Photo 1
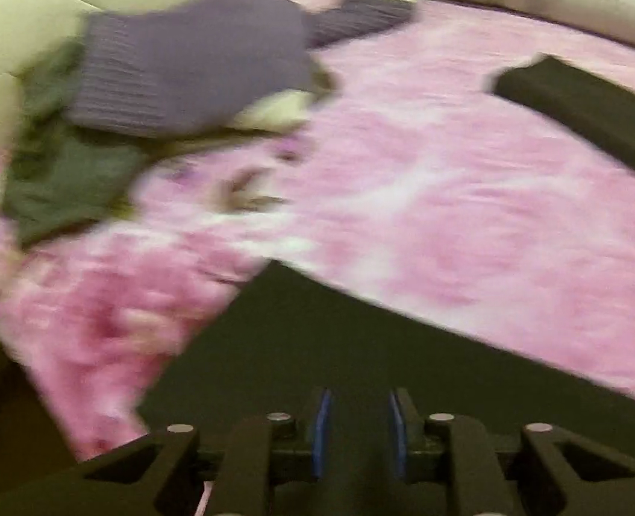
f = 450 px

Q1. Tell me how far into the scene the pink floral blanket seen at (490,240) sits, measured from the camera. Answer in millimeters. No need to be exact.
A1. Approx. 287 millimeters.

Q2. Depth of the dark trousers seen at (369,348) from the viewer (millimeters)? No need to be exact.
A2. Approx. 246 millimeters.

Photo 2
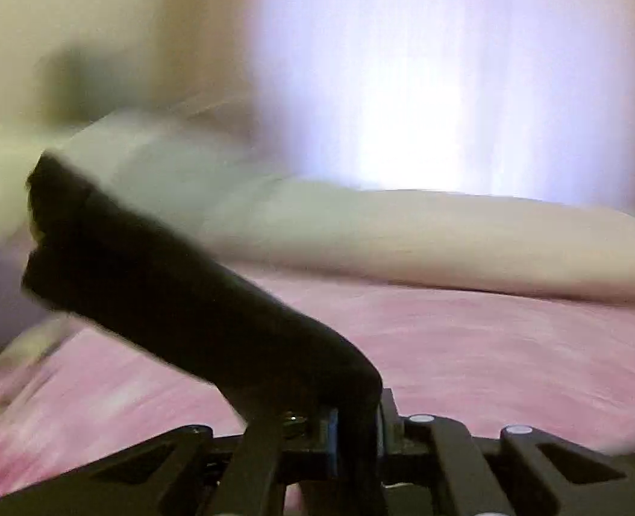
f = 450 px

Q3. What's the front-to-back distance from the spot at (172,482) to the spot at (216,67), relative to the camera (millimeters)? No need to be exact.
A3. Approx. 1888 millimeters.

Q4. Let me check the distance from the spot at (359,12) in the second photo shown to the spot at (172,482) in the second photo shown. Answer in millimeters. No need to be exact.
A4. Approx. 2057 millimeters.

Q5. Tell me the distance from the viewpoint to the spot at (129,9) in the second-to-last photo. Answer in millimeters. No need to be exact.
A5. Approx. 696 millimeters.

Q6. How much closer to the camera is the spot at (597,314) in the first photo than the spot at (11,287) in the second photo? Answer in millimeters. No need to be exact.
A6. 258 millimeters.

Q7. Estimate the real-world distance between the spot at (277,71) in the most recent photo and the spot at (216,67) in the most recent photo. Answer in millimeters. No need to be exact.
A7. Approx. 301 millimeters.

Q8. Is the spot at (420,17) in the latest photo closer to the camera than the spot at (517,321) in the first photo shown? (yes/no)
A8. No.

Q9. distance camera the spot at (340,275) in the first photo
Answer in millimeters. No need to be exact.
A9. Approx. 288 millimeters.

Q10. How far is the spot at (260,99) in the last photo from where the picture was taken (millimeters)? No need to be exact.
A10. Approx. 1962 millimeters.

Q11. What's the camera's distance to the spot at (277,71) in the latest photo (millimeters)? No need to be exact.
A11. Approx. 1917 millimeters.

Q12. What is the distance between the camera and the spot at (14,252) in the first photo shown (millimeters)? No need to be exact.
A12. Approx. 383 millimeters.

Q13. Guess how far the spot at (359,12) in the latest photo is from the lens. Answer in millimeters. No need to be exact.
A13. Approx. 1782 millimeters.

